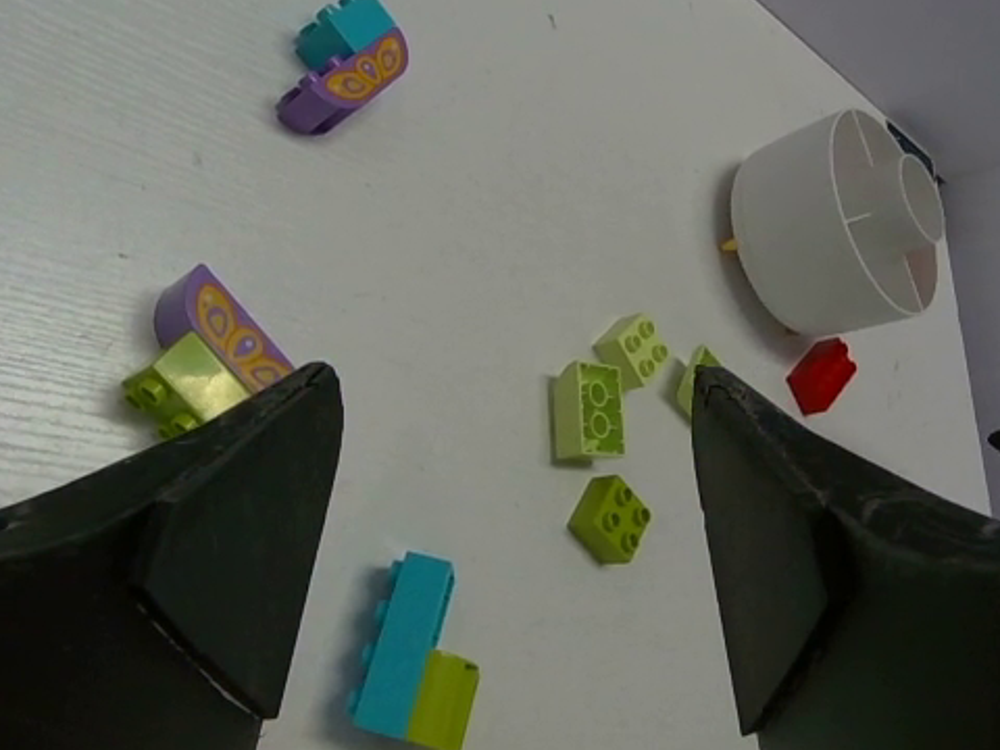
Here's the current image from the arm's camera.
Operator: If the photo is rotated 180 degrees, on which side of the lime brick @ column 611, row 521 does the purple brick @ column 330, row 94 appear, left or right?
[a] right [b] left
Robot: a
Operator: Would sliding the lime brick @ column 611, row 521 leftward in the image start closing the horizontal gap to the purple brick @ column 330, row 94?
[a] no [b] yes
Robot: b
